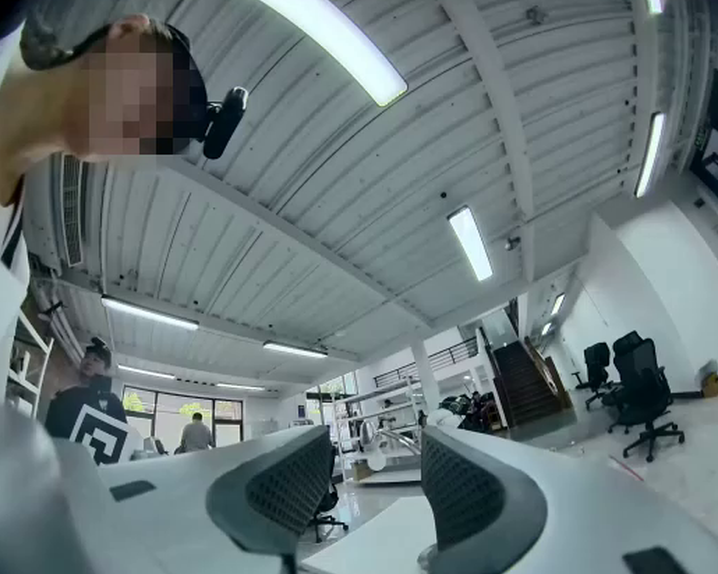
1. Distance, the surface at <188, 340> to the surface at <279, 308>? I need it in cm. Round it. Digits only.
203
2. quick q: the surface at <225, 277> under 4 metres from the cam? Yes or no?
yes
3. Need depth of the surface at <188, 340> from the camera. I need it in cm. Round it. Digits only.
323
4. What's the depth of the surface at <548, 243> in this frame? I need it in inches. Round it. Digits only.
106
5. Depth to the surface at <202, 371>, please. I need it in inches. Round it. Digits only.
152
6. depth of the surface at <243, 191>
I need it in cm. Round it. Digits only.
173
